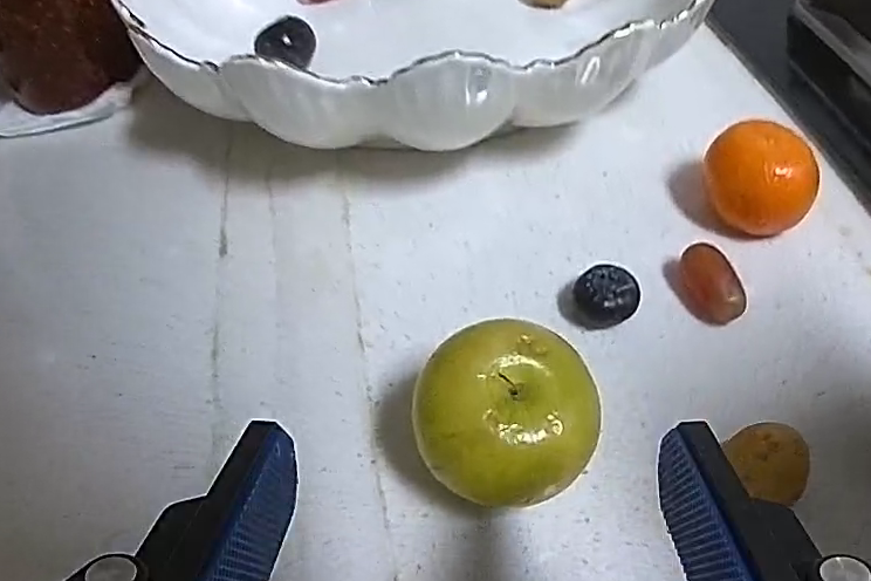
Of the statements the glossy green apple near (507, 407) is nearer or the orange near (761, 169) is nearer, regarding closeness to the lens, which one is an error? the orange is nearer
If a background remover erased everything farther away than the nearer of the glossy green apple near (507, 407) and the orange near (761, 169), would the glossy green apple near (507, 407) survive? yes
If only the left half of the picture were kept, would the orange near (761, 169) be cropped out? yes
